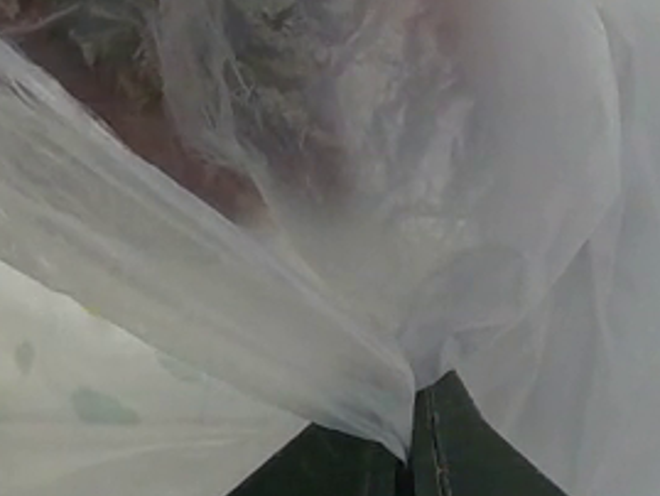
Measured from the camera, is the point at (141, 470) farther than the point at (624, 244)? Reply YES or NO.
YES
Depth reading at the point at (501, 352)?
That's 20.3 centimeters.
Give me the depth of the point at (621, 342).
Somewhere near 19.4 centimeters.
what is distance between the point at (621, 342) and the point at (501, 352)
Roughly 2.5 centimeters in a straight line.
